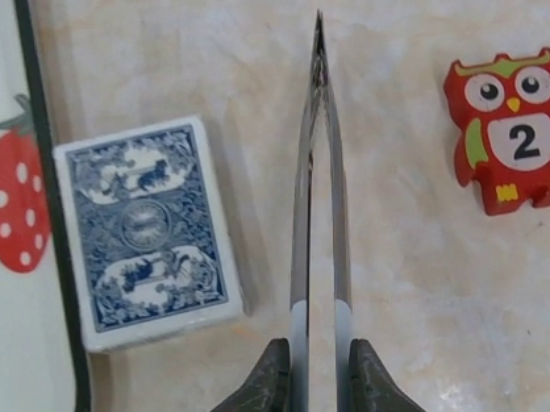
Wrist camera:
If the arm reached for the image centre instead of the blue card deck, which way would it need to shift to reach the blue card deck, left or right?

Left.

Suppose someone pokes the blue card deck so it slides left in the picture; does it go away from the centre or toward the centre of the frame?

Away from the centre.

